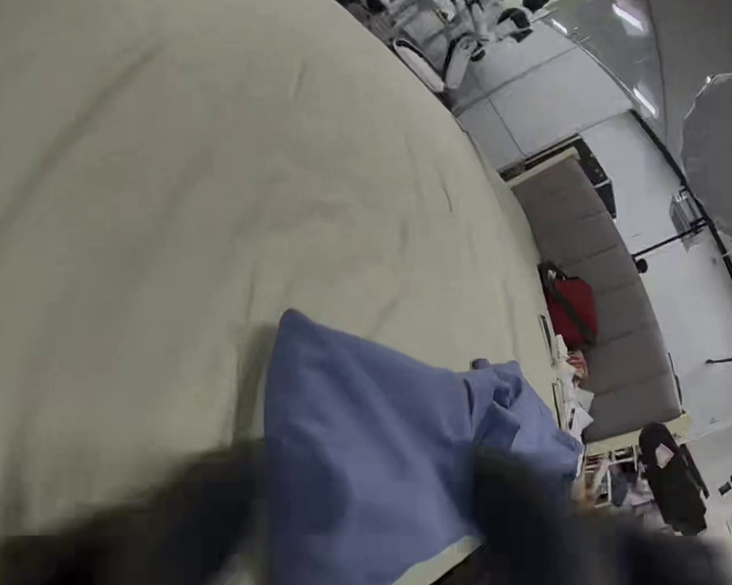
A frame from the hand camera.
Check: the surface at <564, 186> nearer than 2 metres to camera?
Yes.
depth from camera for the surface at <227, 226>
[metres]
Around 0.165 metres.
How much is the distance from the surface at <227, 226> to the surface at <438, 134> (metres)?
My estimate is 0.648 metres.
